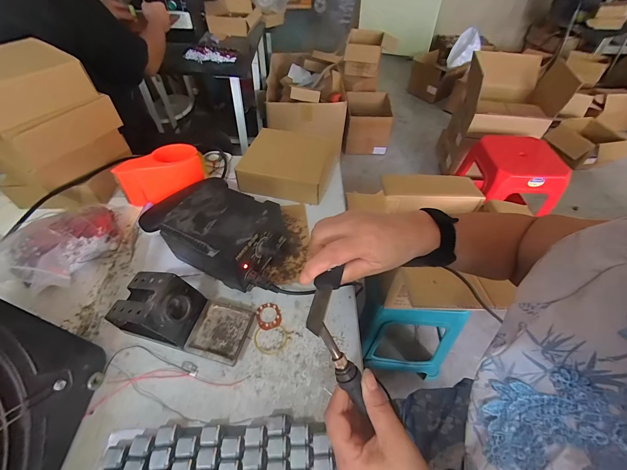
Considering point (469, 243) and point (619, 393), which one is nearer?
point (619, 393)

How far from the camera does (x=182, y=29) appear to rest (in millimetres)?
1164

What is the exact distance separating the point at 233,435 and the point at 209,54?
1.235 metres

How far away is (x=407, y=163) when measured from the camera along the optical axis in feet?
6.294

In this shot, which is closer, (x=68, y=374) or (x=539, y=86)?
(x=68, y=374)

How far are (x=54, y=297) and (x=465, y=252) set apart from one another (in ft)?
1.813

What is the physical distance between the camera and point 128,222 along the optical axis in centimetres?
51.6

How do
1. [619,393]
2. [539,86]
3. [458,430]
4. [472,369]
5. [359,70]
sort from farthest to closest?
1. [359,70]
2. [539,86]
3. [472,369]
4. [458,430]
5. [619,393]

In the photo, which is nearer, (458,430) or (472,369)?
(458,430)

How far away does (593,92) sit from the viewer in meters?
1.988

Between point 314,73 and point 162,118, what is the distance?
3.183 feet

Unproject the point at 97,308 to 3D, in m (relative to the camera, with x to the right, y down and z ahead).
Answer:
(-0.303, 0.104, 0.412)

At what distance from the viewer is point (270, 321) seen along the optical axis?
402 millimetres

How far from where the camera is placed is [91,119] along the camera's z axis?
483mm

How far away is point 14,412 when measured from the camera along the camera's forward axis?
263mm

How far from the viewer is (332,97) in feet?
5.014

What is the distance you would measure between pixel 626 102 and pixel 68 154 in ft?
9.484

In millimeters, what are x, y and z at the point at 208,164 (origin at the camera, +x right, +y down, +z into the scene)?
(-223, -150, 623)

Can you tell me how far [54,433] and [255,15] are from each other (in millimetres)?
1569

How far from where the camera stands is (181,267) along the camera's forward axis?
454 millimetres

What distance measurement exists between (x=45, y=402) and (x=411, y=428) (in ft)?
1.540

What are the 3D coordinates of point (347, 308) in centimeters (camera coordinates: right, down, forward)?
(4.8, 10.5, 41.6)

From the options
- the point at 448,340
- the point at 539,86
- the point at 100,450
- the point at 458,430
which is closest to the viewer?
the point at 100,450
